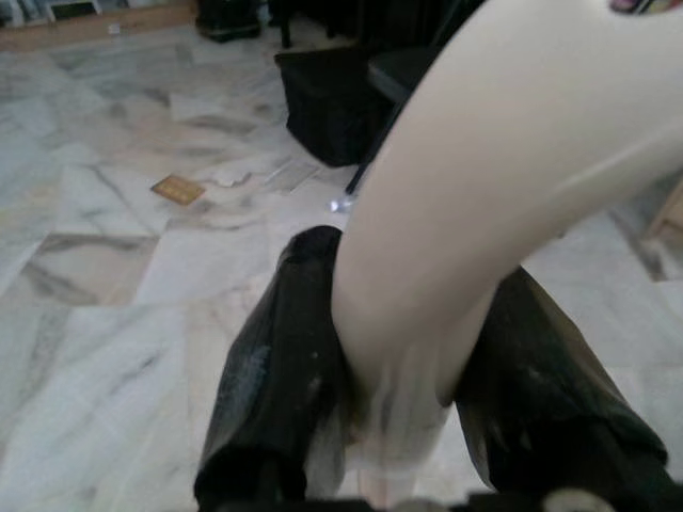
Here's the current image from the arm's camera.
Question: How far is the cream handle @ column 503, row 181 from where the picture was taken in centimeters?
Answer: ~7 cm.

Question: Estimate the distance between the camera and the point at column 546, row 75. I need it in centimeters.
Answer: ~6 cm.

Question: How far off is the dustpan handle @ column 480, row 203 from whoever took this picture in centimeters?
Answer: ~7 cm.

Question: please estimate depth for the point at column 181, row 304
I need it in centimeters.
Answer: ~99 cm.

Question: How much distance separates the camera from the point at column 622, row 174 in centimeters?
Answer: ~6 cm.

Question: What distance separates the point at column 596, row 302 from the camera in centimeters?
Answer: ~100 cm.

Question: Is the camera more than 200 cm away from the point at column 180, row 234?
Answer: No.

